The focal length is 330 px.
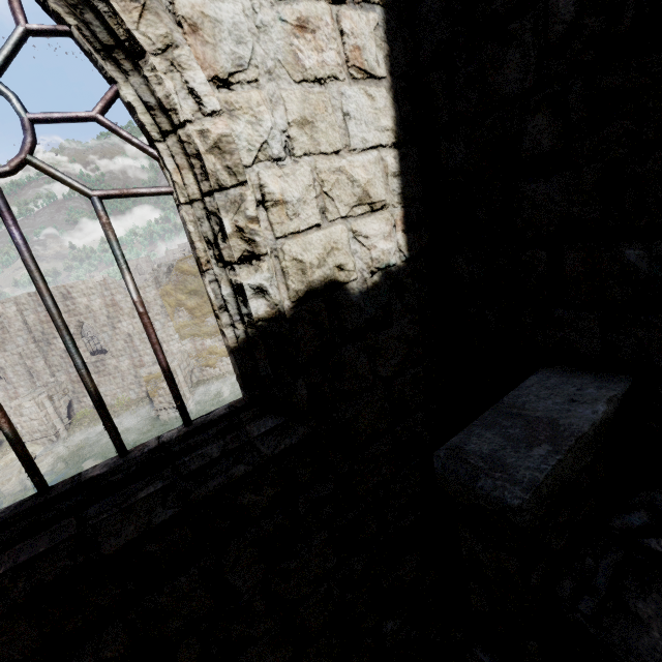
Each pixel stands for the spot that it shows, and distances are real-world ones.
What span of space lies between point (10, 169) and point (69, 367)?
3081 cm

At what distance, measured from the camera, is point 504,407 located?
1.94 m

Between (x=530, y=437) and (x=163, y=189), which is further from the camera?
(x=163, y=189)

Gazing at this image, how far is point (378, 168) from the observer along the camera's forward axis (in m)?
2.34

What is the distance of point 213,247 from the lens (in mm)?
1898

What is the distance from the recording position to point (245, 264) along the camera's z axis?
189 centimetres

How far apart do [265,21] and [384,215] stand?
1.29m

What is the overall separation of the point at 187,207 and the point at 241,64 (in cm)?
81

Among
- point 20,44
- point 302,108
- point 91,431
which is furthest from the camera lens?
point 91,431

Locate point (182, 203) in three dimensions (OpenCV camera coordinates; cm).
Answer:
(-82, -71, 184)

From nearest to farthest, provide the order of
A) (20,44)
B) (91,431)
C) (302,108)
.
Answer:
(20,44) < (302,108) < (91,431)

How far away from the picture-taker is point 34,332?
24766 millimetres

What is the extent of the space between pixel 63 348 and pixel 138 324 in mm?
5991

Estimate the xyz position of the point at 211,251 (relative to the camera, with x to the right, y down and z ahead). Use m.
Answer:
(-0.69, -0.46, 1.90)

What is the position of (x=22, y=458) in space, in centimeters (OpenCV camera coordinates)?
(-151, 63, 162)

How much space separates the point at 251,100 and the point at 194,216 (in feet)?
2.33

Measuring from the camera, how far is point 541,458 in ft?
4.97

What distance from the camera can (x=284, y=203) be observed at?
1998mm

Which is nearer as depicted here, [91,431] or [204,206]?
[204,206]

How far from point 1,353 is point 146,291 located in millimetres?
12259

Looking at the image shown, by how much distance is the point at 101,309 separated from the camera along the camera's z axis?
81.1 ft

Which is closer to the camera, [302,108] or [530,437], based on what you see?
[530,437]

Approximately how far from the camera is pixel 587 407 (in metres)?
1.77
